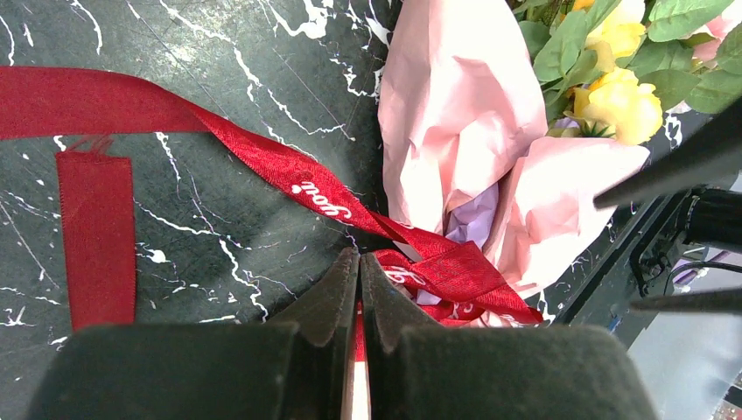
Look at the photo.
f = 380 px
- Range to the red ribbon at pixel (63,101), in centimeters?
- 14.6 cm.
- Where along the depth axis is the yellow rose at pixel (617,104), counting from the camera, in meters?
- 0.206 m.
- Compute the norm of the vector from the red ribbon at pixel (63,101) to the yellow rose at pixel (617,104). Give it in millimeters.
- 264 mm.
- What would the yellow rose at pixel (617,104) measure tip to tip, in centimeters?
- 4.3 cm.
